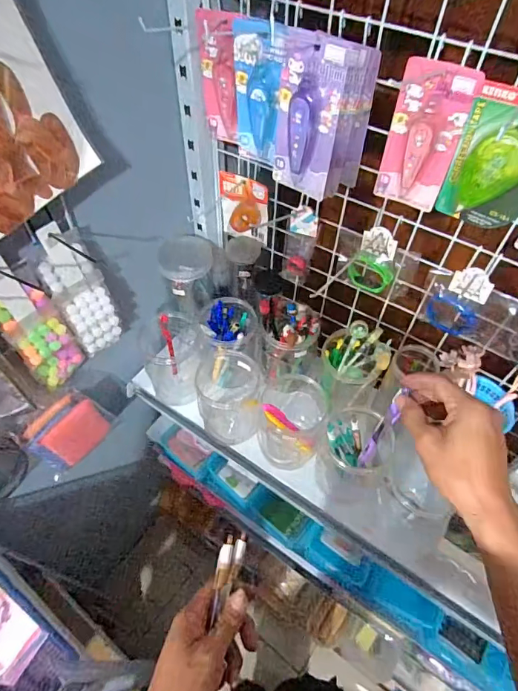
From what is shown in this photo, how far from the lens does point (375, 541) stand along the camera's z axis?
664 mm

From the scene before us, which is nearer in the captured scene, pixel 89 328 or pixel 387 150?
pixel 387 150

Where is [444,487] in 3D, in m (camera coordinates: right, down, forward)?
(0.163, 0.125, 0.381)

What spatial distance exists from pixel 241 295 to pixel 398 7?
466mm

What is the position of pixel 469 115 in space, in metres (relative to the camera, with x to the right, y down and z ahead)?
(0.211, -0.230, 0.433)

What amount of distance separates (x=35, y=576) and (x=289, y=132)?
2.871 ft

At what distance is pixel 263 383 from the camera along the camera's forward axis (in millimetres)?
769

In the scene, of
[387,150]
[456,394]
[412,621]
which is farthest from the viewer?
[412,621]

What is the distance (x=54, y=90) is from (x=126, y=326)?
0.408 metres

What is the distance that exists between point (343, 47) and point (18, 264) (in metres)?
0.419

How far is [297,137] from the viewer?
0.465 meters

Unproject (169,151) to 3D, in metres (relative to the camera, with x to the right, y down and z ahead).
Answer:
(-0.132, -0.285, 0.637)

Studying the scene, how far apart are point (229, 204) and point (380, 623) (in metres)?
0.817

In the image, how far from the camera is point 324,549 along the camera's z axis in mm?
800

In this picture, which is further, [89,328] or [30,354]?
[89,328]

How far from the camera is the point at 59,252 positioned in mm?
529

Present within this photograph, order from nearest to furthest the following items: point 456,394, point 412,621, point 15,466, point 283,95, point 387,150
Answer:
point 456,394, point 283,95, point 387,150, point 15,466, point 412,621

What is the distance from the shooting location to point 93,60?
47.5 cm

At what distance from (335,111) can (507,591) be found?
1.527 ft

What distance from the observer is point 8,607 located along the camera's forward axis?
0.591 meters

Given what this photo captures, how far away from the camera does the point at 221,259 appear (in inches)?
31.13

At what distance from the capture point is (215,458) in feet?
2.770

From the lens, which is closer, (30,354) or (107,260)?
(30,354)
